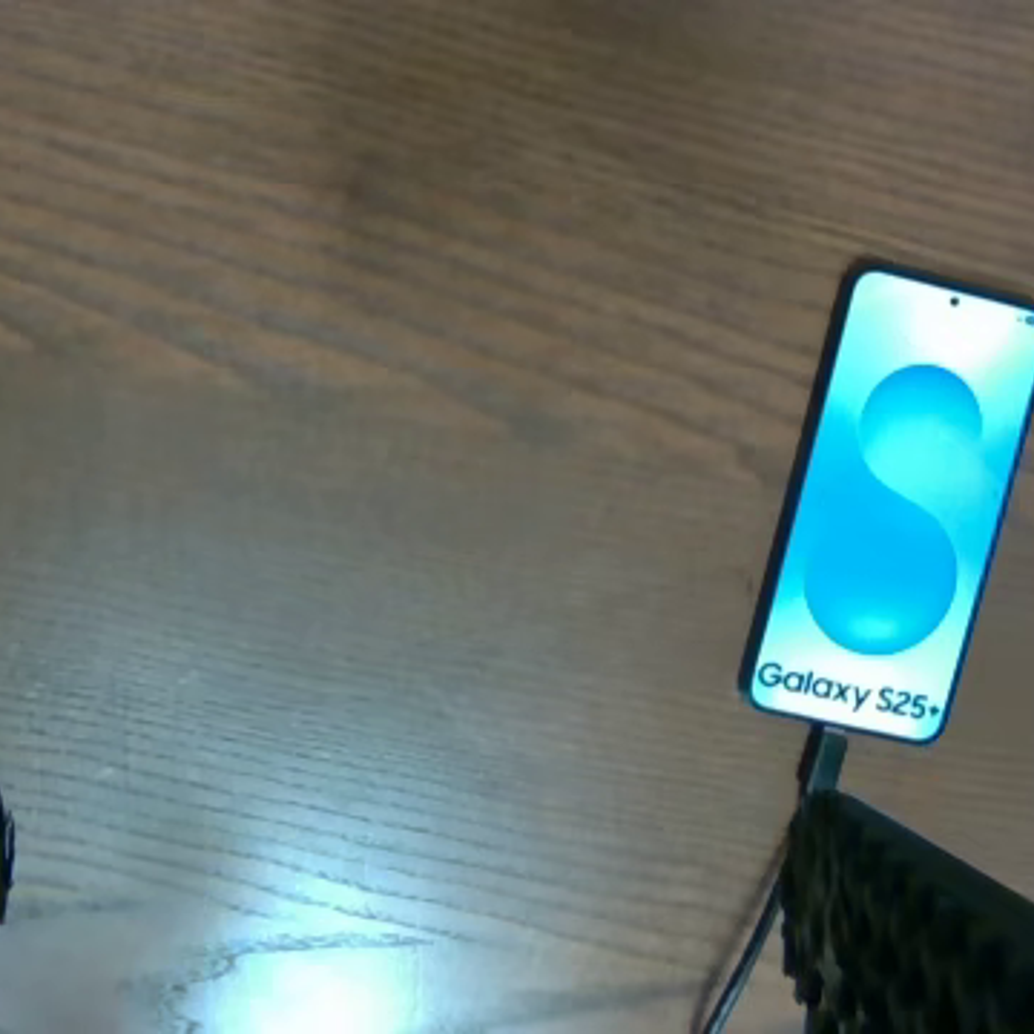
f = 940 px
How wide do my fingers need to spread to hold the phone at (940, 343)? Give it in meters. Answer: 0.076
